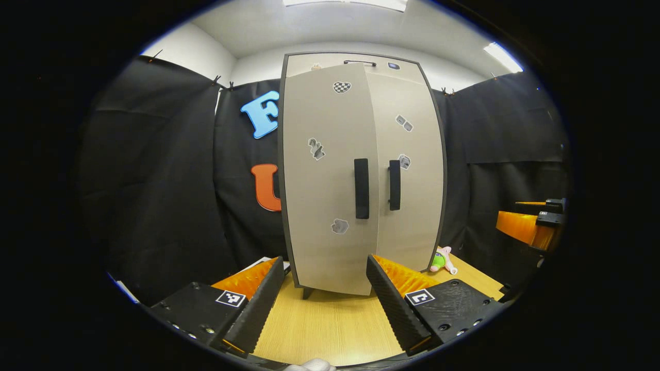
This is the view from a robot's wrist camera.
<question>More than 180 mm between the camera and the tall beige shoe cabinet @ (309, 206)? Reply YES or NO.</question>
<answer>YES</answer>
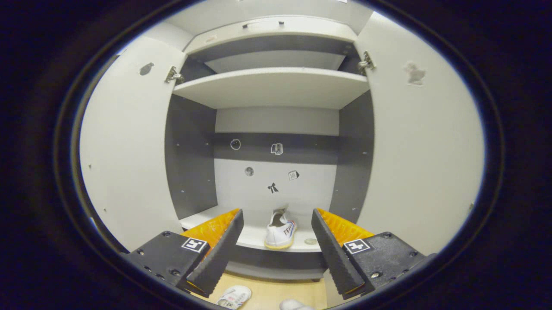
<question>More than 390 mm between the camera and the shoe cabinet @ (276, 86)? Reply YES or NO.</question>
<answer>NO</answer>
